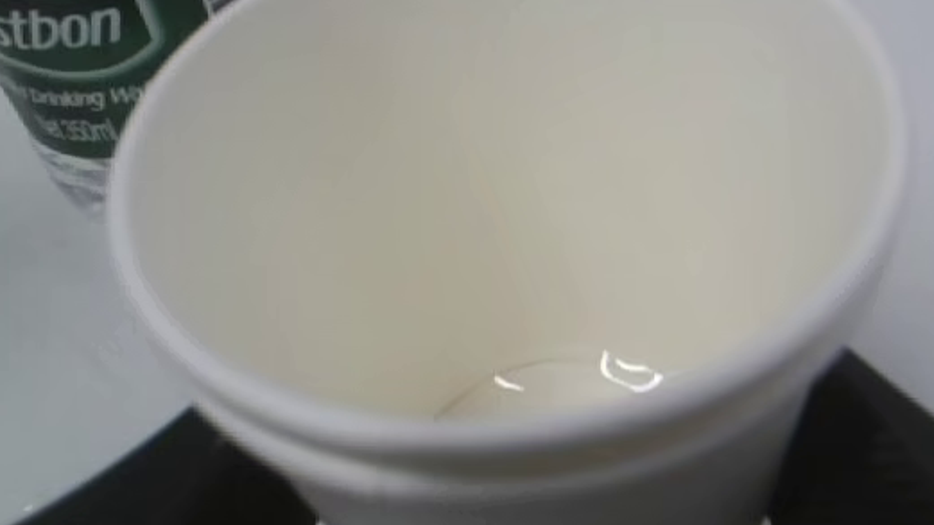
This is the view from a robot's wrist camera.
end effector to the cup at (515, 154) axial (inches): 0.5
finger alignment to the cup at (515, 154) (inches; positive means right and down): [-0.1, -1.1]
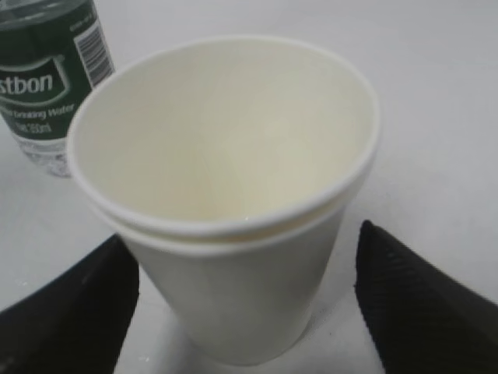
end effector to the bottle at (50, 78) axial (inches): 2.8
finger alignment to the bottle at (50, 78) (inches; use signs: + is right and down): [-3.3, -1.6]
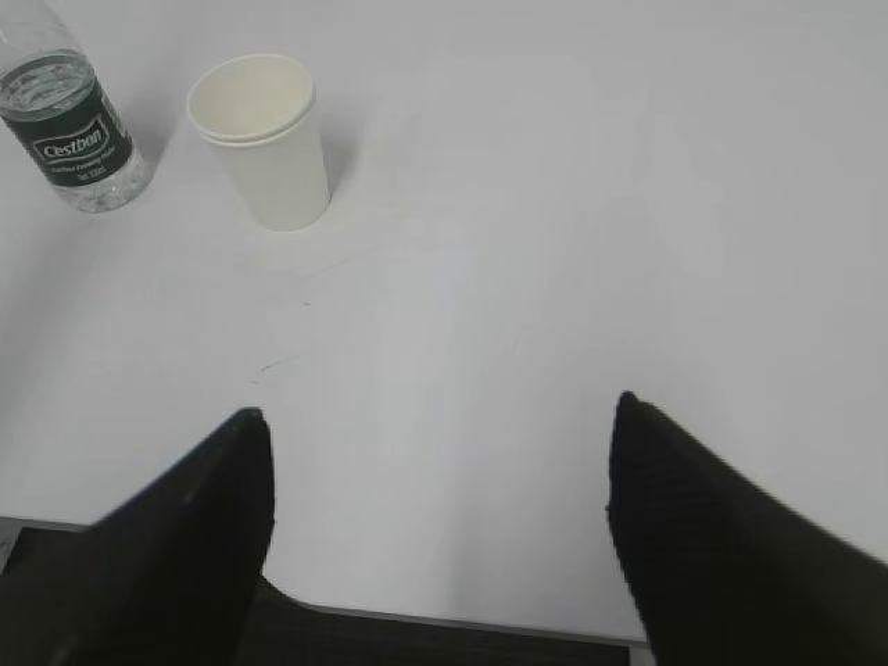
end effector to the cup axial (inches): 10.7
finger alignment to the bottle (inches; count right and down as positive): [-8.4, -0.1]
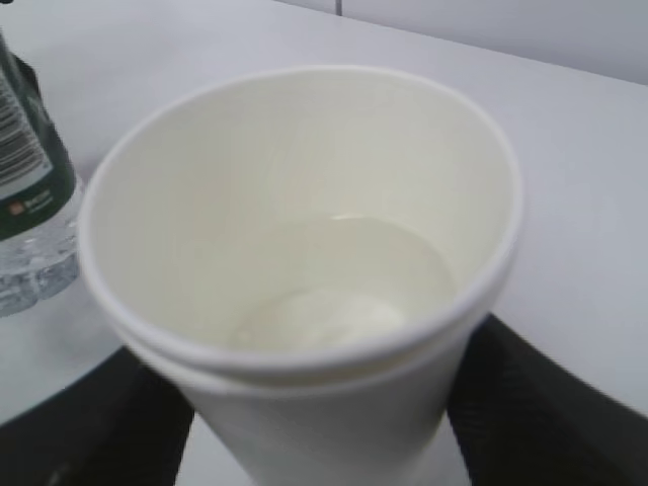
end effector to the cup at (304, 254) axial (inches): 0.6
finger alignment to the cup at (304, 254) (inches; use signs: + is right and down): [-0.2, -0.5]
